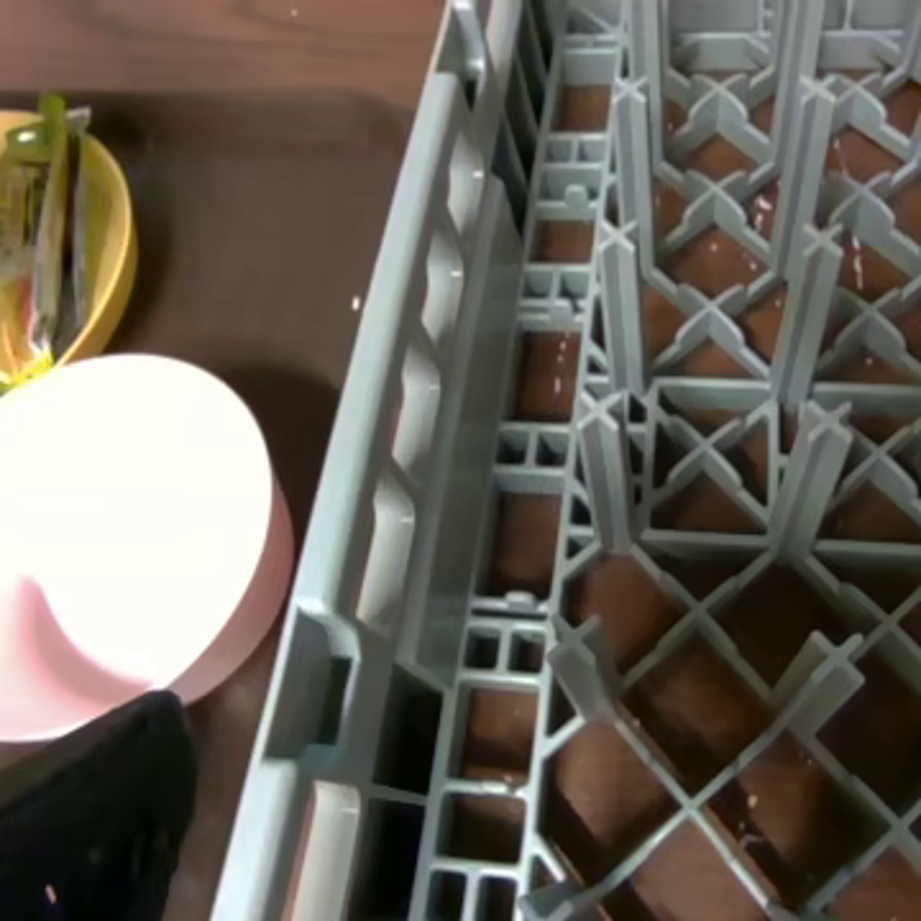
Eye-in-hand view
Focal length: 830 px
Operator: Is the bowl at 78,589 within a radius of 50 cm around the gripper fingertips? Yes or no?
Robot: Yes.
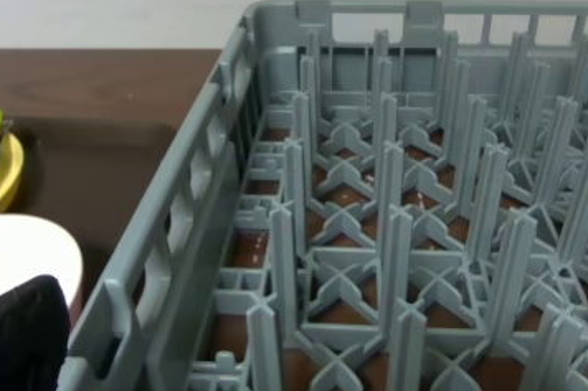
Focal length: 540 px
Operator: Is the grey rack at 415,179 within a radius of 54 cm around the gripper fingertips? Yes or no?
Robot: Yes.
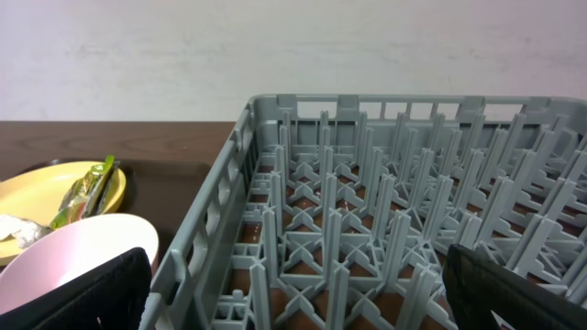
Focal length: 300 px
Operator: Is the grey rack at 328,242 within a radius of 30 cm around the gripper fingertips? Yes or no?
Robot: Yes.
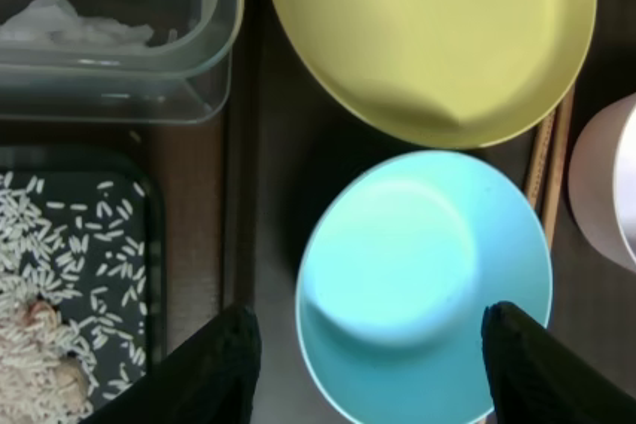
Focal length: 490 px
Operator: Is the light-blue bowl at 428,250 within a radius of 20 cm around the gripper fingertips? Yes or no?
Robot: Yes.
